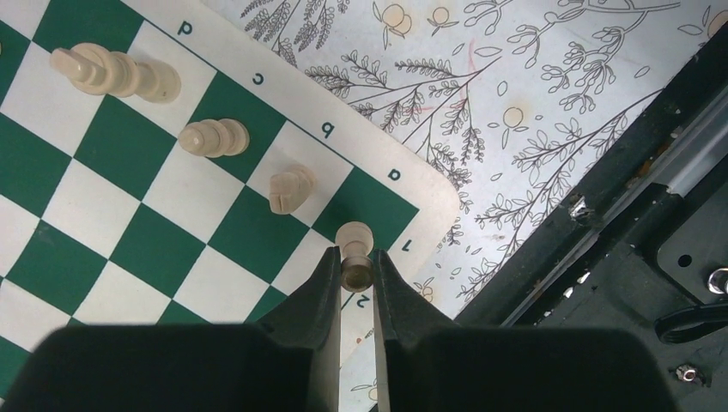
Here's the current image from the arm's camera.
**Question:** What's the distance to the point at (421, 224) from the camera position, in cm? Return JSON.
**Answer:** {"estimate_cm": 17.7}

**Question:** In this picture, how far from the camera is the point at (566, 17), in cm? Return JSON.
**Answer:** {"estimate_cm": 15.7}

**Question:** What's the depth to the board at (429, 202), in cm? Return JSON.
**Answer:** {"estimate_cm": 17.5}

**Question:** The point at (111, 228) is how far from the camera, in cm? Return JSON.
**Answer:** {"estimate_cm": 18.0}

